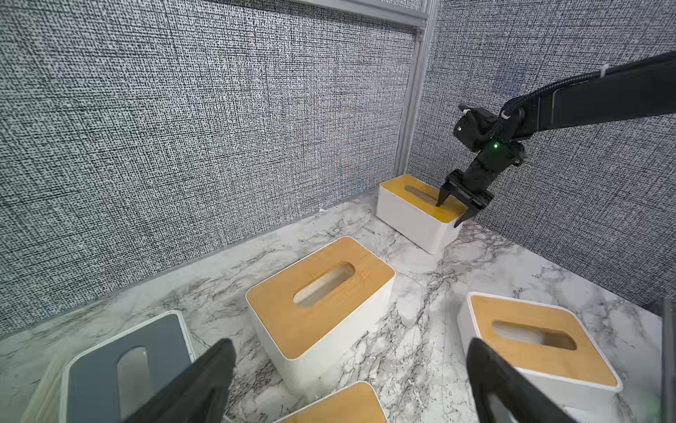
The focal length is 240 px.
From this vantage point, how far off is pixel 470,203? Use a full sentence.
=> Pixel 470,203 is at a depth of 507 mm.
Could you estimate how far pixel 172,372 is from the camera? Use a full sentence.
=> Looking through the camera, pixel 172,372 is about 290 mm away.
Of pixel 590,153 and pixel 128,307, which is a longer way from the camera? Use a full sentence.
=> Between pixel 590,153 and pixel 128,307, the one lying at greater depth is pixel 590,153.
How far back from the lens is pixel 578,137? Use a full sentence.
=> In camera coordinates, pixel 578,137 has a depth of 533 mm.
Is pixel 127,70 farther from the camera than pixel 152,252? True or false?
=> False.
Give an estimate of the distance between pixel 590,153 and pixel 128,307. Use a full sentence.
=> In the real scene, pixel 590,153 and pixel 128,307 are separated by 977 mm, point to point.
